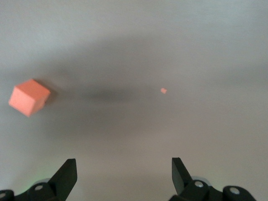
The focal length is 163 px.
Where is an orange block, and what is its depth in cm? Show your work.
Location: (28, 97)
Endpoints: (14, 87), (43, 106)
Size in pixels = √((43 − 14)² + (106 − 87)²) = 35 px
Physical size ≈ 8.9 cm
Depth = focal length × physical size ÷ size in pixels = 163 × 8.9 ÷ 35 = 41.4 cm
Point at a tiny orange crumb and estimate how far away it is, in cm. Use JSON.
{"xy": [163, 90], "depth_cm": 39.8}
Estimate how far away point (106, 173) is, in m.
0.56
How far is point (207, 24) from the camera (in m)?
0.32
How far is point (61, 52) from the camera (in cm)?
39.4
